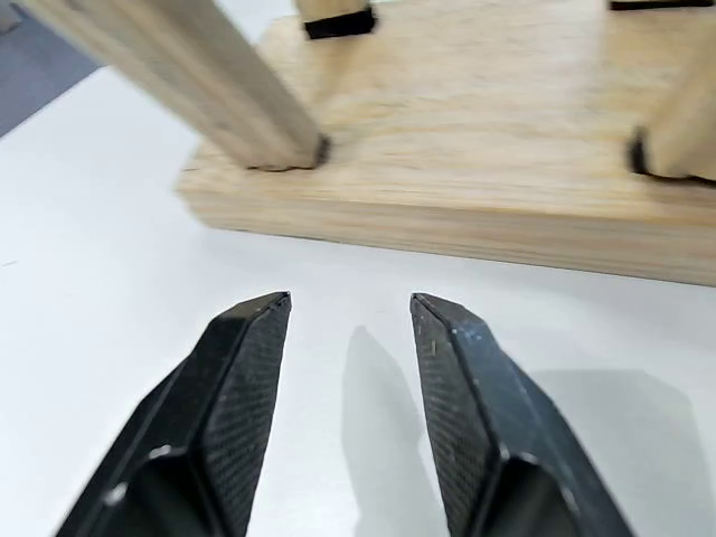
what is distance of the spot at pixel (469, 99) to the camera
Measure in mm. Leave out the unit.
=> 135
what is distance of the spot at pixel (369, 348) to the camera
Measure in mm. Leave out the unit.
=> 124
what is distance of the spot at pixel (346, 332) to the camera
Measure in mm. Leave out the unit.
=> 129
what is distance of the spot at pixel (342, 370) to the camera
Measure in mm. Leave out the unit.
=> 122
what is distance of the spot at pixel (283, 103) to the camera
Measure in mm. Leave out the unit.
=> 123
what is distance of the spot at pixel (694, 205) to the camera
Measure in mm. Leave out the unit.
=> 92
